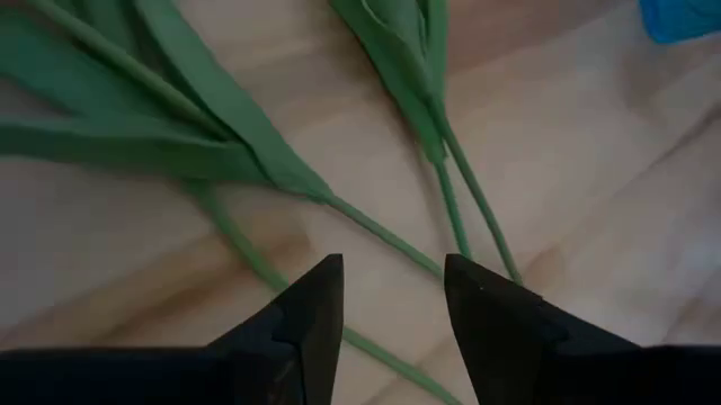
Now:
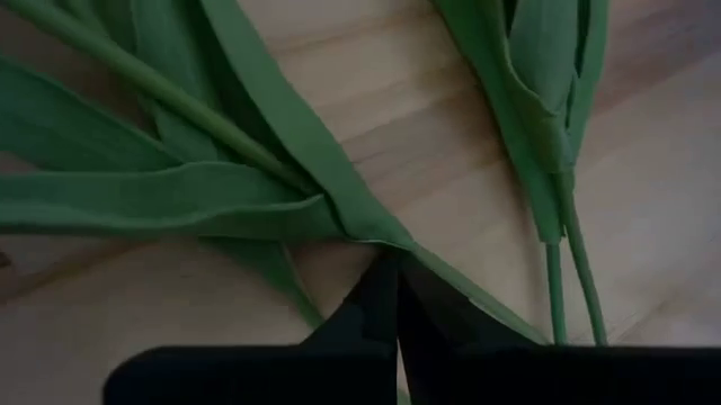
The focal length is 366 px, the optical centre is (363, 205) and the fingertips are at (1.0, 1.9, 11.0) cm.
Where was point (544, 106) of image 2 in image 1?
[397, 35]
